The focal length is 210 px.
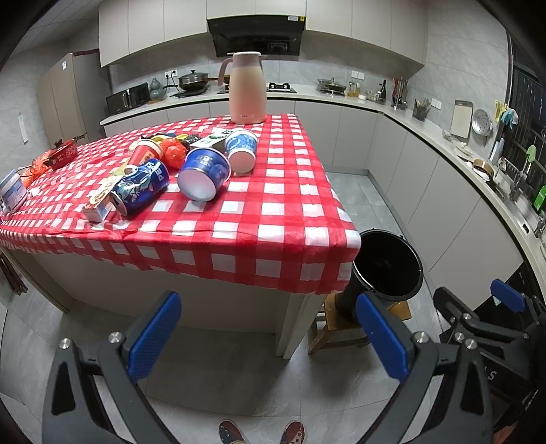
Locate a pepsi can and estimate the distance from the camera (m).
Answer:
(143, 186), 0.302 m

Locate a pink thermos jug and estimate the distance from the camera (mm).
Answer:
(247, 89), 551 mm

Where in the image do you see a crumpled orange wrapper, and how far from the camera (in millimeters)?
(174, 154), 385 millimeters

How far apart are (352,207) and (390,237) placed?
1.23m

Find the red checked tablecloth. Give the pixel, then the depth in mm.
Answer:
[273, 219], 305 mm

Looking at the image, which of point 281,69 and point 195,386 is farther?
point 281,69

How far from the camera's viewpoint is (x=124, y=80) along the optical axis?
162.5 cm

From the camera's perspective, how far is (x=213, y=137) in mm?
459

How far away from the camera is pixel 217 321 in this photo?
91.1cm

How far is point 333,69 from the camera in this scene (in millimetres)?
1705

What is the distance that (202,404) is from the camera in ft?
2.33

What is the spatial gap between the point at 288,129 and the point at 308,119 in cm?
136.1

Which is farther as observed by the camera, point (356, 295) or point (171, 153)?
point (356, 295)

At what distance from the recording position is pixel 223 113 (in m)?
1.66

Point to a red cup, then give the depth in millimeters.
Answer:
[143,152], 366 millimeters

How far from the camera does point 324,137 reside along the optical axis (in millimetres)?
1837

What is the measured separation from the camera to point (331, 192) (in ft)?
1.19

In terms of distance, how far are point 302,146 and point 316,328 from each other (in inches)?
33.03

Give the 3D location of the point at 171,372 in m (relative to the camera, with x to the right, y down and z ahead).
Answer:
(-0.485, 0.714, 0.812)

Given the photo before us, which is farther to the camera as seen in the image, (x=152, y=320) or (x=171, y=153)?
(x=171, y=153)

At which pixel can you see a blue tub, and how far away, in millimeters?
(205, 174), 288 millimeters

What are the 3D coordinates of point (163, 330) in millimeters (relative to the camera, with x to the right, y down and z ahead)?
(-50, 48, 85)

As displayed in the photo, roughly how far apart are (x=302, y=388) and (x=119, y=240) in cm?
97.6
